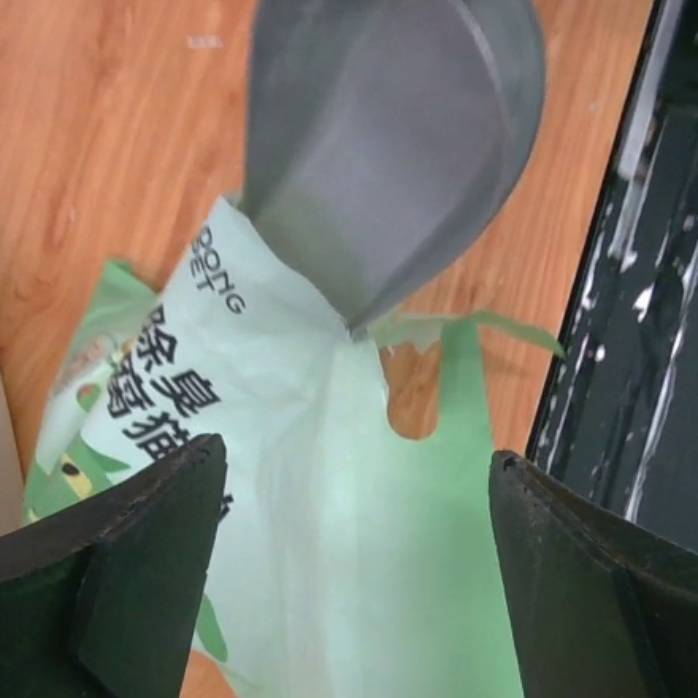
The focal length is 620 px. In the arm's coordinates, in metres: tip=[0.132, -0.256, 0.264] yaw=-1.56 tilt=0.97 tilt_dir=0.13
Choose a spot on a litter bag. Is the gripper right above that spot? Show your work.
Litter bag: pixel (318, 467)
Spot straight below the gripper: (388, 448)
Error right in the picture ≈ -0.026 m
Error up in the picture ≈ -0.008 m
Picture right, in the arm's axes = (cos(yaw), sin(yaw)) = (cos(-1.56), sin(-1.56)) = (0.011, -1.000)
Picture up, in the arm's axes = (-sin(yaw), cos(yaw)) = (1.000, 0.011)
Move = error right × picture right + error up × picture up = -0.026 × (0.011, -1.000) + (-0.008) × (1.000, 0.011) = (-0.008, 0.026) m
Goal = tip + move = (0.132, -0.256) + (-0.008, 0.026) = (0.124, -0.230) m
Length of the move = √((-0.008)² + 0.026²) = 0.027 m
Lined up (within 0.02 m)? 0.027 ≥ 0.02, so no
